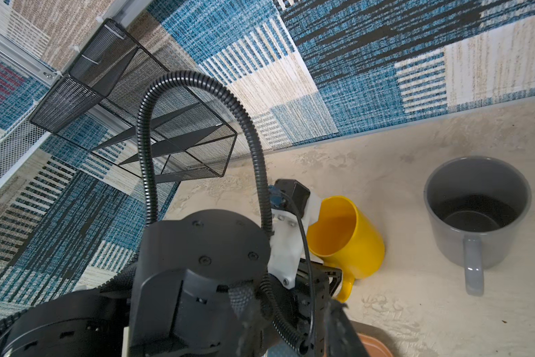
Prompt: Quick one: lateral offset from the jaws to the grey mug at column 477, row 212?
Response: Estimate: 24.0 cm right.

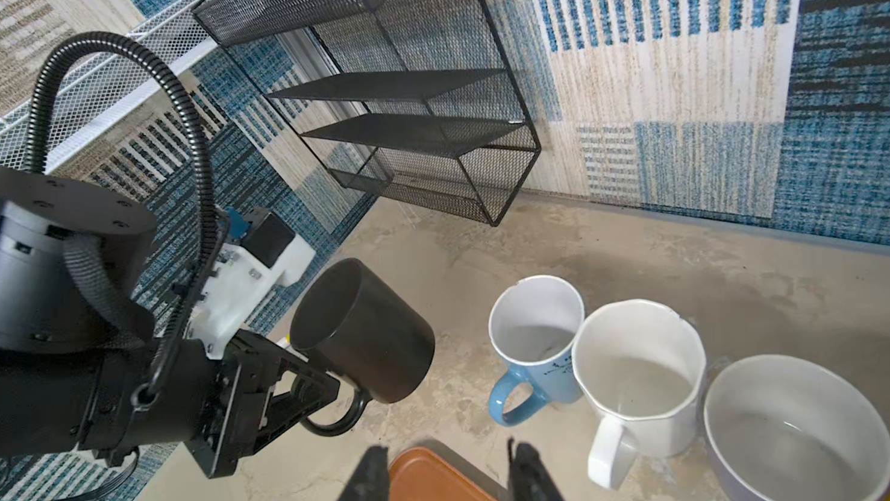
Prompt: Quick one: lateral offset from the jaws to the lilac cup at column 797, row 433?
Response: Estimate: 26.2 cm right.

